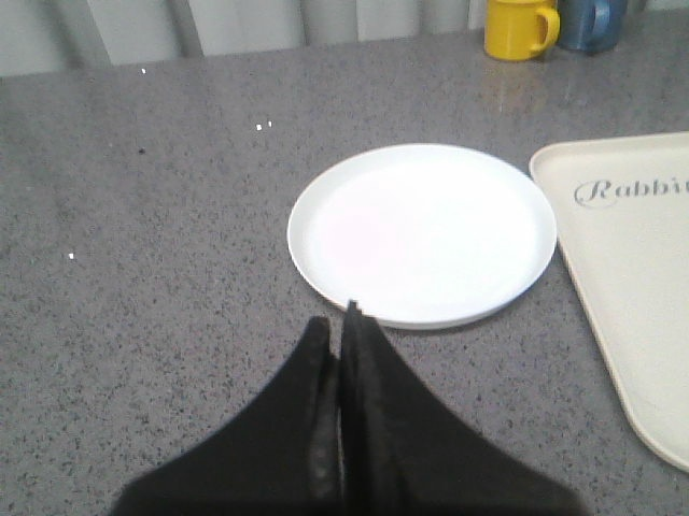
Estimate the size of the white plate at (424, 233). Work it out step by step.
Real size ~ 18.0 cm
Edges: (287, 236), (556, 236)
Size in the image = 556 - 287 = 269 px
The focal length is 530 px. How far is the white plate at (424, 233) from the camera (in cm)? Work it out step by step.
Distance from the camera = focal length * real size / size in the image = 530 * 18.0 / 269 = 35.5 cm
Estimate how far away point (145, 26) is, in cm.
64.3
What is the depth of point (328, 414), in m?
0.084
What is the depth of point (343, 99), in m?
0.552
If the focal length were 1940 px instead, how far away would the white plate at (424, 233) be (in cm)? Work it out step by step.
Distance from the camera = focal length * real size / size in the image = 1940 * 18.0 / 269 = 129.8 cm
